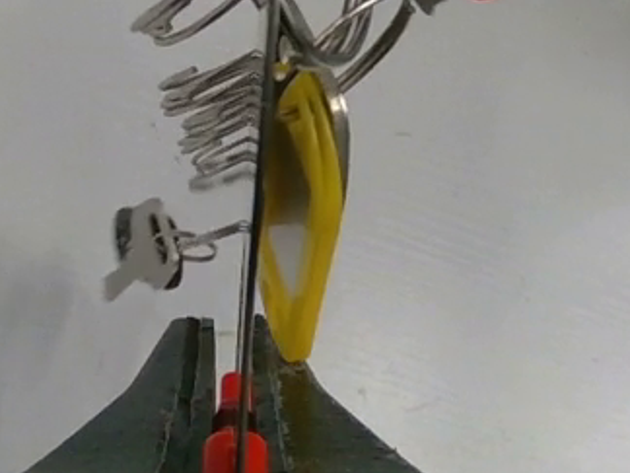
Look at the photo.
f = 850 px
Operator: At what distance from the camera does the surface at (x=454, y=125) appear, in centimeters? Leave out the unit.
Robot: 38.7
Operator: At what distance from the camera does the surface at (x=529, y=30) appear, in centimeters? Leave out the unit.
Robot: 42.9
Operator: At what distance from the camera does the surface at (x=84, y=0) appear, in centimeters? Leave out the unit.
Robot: 34.4
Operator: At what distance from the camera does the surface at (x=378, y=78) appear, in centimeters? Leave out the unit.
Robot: 38.2
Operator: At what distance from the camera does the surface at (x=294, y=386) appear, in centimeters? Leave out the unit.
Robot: 10.8
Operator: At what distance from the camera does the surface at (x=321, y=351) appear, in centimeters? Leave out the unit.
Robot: 32.2
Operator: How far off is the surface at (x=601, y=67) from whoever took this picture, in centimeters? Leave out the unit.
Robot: 43.7
